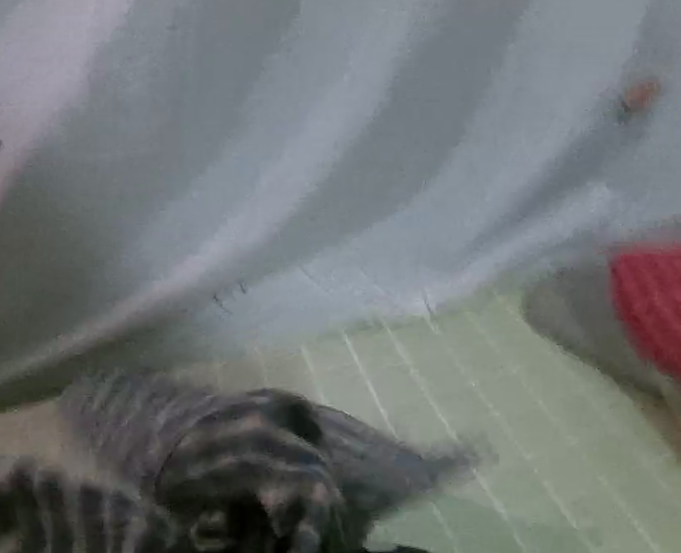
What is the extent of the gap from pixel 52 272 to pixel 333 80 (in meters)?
0.268

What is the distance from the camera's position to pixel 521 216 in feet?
1.872

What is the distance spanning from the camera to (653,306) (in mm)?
375

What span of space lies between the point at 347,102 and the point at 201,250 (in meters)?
0.165

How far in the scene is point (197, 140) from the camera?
1.501 feet

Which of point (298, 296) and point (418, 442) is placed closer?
point (418, 442)

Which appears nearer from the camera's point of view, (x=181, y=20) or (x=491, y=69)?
(x=181, y=20)

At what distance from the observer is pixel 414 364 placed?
1.624 feet

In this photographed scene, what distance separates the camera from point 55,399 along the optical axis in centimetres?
52.5

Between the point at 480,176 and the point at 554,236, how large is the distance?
0.101 meters

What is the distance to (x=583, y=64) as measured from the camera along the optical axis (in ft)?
1.658

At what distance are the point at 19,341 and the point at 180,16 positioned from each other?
0.981 ft

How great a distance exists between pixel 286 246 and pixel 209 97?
0.143 m

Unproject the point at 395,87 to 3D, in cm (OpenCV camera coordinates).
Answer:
(4.4, -15.0, 47.9)

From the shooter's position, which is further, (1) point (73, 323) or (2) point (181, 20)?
(1) point (73, 323)

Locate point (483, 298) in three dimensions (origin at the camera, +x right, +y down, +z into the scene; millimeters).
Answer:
(130, 18, 562)

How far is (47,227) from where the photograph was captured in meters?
0.447

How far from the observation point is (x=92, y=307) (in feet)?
1.608

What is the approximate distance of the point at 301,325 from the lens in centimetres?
55.0

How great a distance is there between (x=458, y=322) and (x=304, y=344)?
135 millimetres

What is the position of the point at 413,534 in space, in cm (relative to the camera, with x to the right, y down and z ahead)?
(4.5, 15.2, 34.8)
